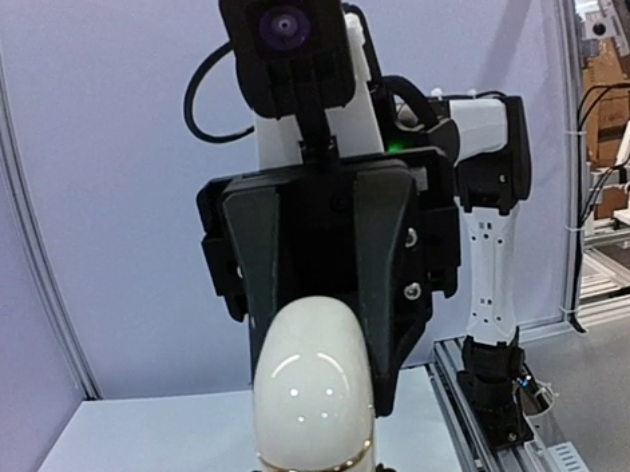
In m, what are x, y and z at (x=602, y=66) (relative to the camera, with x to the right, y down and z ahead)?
(0.525, -0.318, 0.681)

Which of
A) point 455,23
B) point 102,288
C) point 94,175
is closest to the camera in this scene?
point 455,23

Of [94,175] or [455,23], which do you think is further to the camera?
[94,175]

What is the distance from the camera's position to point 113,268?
0.798 m

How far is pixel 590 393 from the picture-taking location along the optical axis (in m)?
0.615

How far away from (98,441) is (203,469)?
234mm

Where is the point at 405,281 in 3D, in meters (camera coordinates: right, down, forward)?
(0.032, 0.016, 0.158)

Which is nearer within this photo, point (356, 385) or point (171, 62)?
point (356, 385)

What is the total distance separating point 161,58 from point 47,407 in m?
0.671

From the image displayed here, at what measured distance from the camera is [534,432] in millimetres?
569

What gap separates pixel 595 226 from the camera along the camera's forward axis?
121.0 centimetres

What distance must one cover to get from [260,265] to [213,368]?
0.789 m

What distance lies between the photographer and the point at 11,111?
27.77 inches

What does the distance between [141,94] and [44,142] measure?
0.215 meters

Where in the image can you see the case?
(313,408)

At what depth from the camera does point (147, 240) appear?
2.567ft

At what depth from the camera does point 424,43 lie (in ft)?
2.246

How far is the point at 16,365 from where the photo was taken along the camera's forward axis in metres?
0.662
